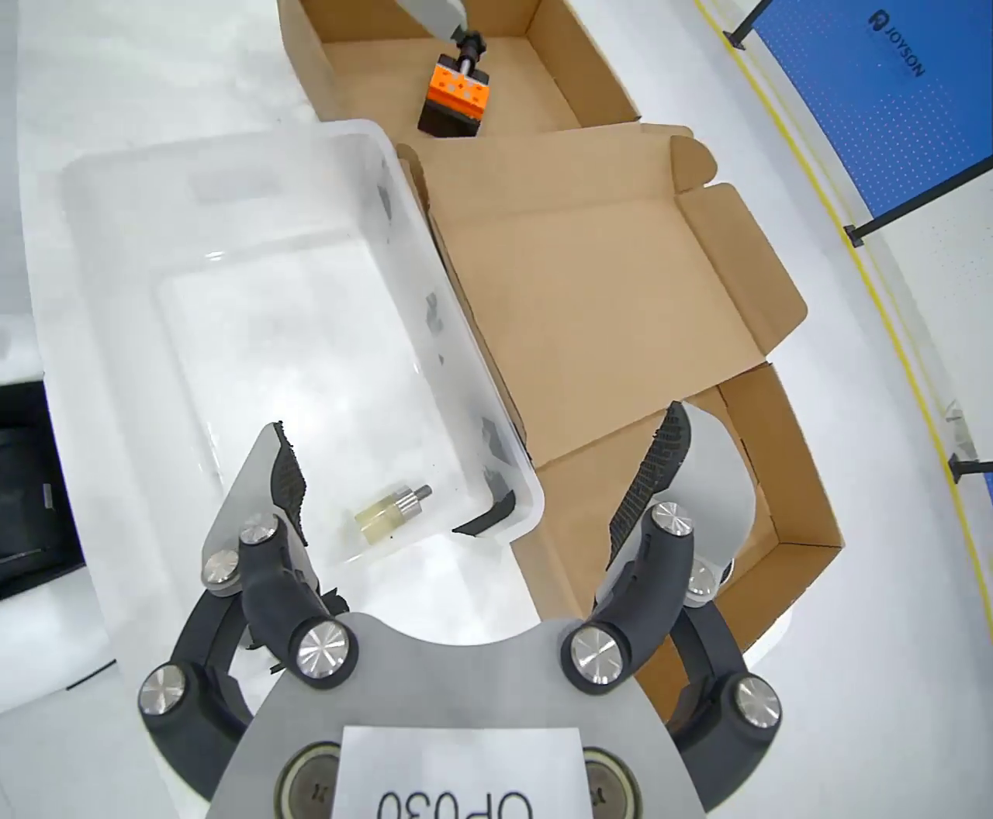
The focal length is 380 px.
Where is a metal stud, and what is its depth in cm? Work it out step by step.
Position in the image: (383, 517)
Endpoints: (362, 532), (430, 488)
Apparent size = √((430 − 362)² + (532 − 488)²) = 81 px
True size ≈ 5.8 cm
Depth = focal length × true size ÷ apparent size = 380 × 5.8 ÷ 81 = 27.2 cm
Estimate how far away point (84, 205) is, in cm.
21.4
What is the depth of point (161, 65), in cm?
31.5
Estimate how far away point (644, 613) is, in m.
0.066
